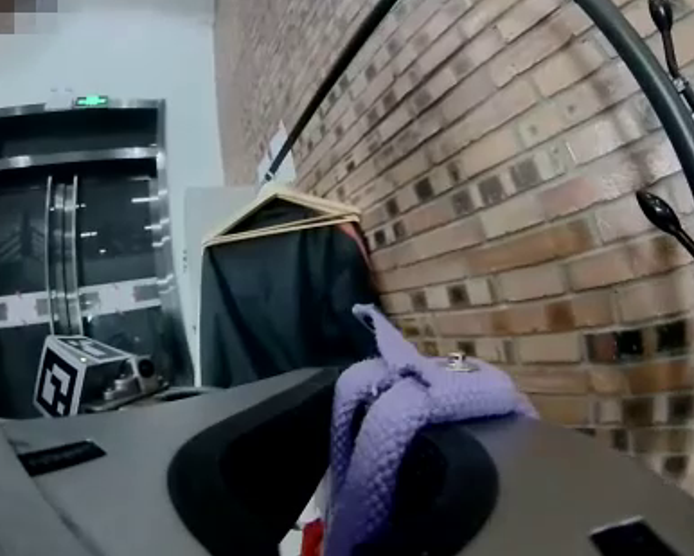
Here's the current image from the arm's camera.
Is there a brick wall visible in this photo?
Yes, there is.

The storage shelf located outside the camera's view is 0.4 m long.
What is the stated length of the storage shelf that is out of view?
The storage shelf is stated to be 0.4 m long.

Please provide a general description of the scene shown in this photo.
The photo shows an indoor area with a brick wall on the right and dark, metal-framed doors beneath a lit green sign on the left. A dark garment hangs from a light-coloured hanger near the centre. In the foreground, a purple textured fabric item is held at the gripper, and a box bearing a black-and-white square marker is visible at the left.

how far away is the surface at 347,189 from the camera in this shot
[m] A rough figure will do.
0.80 m.

How much further away from here is the surface at 243,193 than the surface at 326,114 in m? A rough figure will do.
0.69 m.

Tell me how far into the scene the surface at 367,98 sits, measured from the camera. [m] A rough figure will do.
0.64 m.

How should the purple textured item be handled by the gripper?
It should be held with a gentle but secure grip so that the soft fabric neither slips nor is pulled out of shape.

